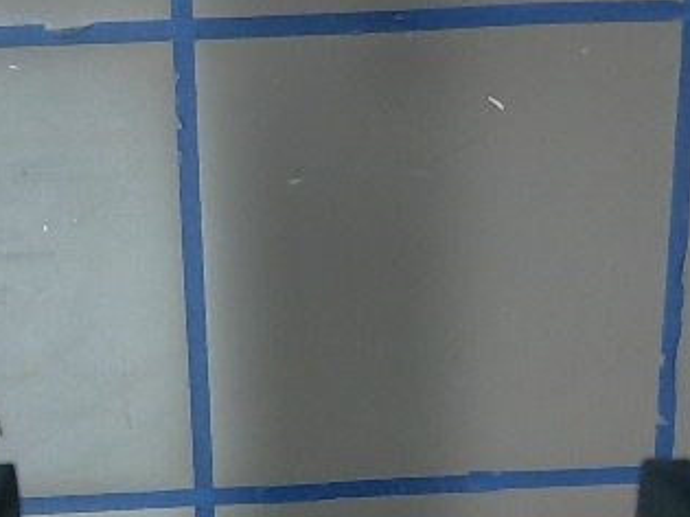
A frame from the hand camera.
Along the viewing direction, how far away is the spot at (259, 174) in centimeters? Reply in plain English.
Answer:
Looks like 48.9 cm.
What is the distance between the spot at (621, 12) and the spot at (533, 16), measured point to point in centimeters? Reply in plain English.
Answer:
Roughly 4.2 cm.
Report the depth value at the spot at (621, 12). In centimeters, please. Reply in plain English.
Answer:
I'd estimate 49.1 cm.
